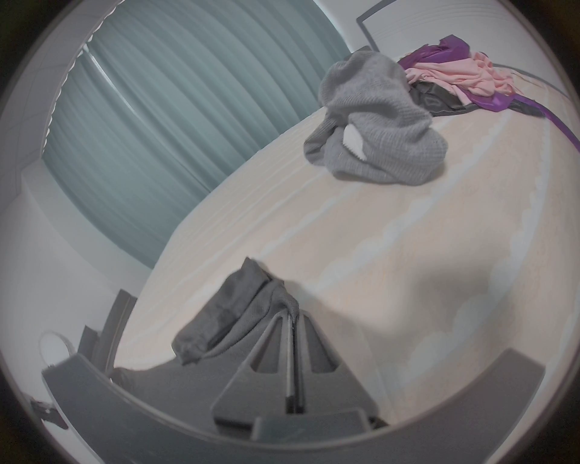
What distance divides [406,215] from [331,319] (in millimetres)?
95

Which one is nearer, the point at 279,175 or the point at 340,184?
the point at 340,184

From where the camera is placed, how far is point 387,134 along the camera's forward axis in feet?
0.34

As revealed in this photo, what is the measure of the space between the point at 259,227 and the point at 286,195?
0.218 ft

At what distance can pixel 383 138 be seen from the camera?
0.349ft

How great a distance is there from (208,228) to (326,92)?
1.362 feet

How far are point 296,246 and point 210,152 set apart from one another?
1.35m

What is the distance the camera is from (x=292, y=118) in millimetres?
1083

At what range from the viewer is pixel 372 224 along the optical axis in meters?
0.12

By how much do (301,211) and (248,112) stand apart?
124.9cm

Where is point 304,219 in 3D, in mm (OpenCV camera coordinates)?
(16, -14, 176)

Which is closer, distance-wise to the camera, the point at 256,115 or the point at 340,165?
the point at 340,165

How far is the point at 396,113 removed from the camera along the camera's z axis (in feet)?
0.32

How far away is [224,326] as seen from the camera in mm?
120

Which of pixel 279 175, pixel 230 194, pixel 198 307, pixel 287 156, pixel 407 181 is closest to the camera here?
pixel 407 181

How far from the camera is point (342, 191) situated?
0.17m

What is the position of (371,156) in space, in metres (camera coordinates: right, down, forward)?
(0.076, -0.071, 0.128)

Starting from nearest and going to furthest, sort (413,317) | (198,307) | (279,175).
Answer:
1. (413,317)
2. (198,307)
3. (279,175)

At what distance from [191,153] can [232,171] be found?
392mm

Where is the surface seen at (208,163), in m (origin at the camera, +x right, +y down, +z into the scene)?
(-0.692, -0.582, 1.174)

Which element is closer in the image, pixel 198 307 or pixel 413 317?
pixel 413 317

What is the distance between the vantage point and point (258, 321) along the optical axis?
114 millimetres

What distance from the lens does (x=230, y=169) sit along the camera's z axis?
4.078ft
